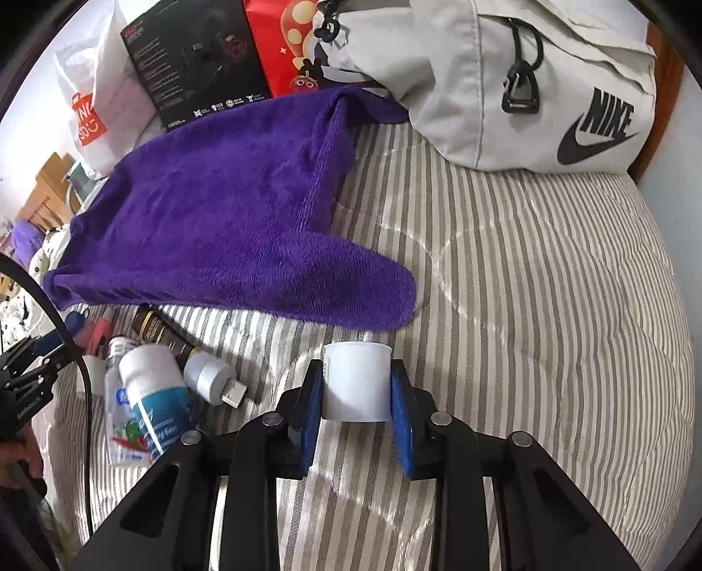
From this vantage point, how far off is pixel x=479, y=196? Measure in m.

about 0.169 metres

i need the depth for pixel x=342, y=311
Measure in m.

about 0.125 metres

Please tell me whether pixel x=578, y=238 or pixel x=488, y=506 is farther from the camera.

pixel x=578, y=238

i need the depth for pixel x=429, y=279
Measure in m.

about 0.145 metres

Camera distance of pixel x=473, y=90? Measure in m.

about 0.117 metres

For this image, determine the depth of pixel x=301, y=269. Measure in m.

about 0.108 metres

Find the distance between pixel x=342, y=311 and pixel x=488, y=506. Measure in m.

about 0.123 metres

